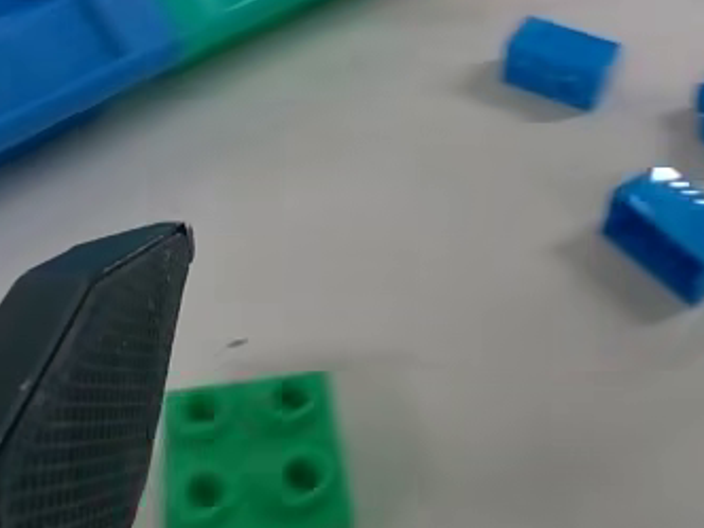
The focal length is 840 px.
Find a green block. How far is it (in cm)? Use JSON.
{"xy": [255, 467], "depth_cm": 14.2}
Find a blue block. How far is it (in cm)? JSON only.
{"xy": [664, 221], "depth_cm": 20.3}
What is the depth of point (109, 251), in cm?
8.5
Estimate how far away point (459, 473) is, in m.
0.16
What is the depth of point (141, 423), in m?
0.08
